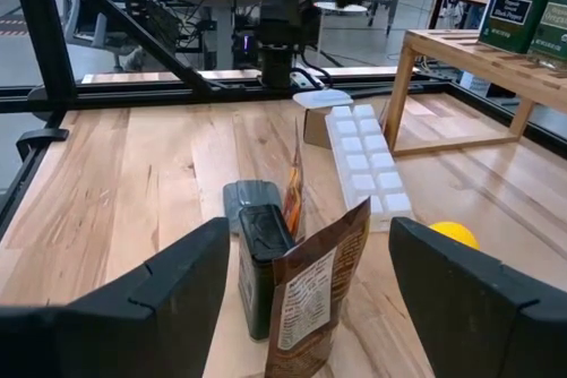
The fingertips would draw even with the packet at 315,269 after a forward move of 0.069 m.
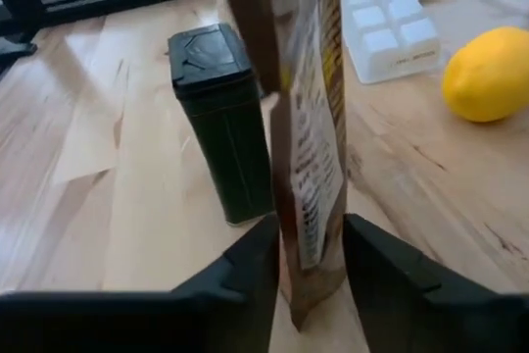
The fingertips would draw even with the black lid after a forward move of 0.036 m.
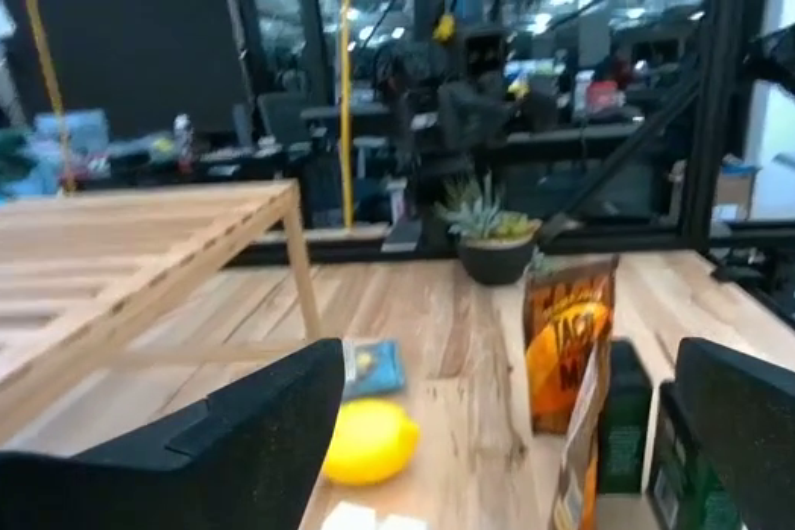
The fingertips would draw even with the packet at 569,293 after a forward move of 0.229 m.
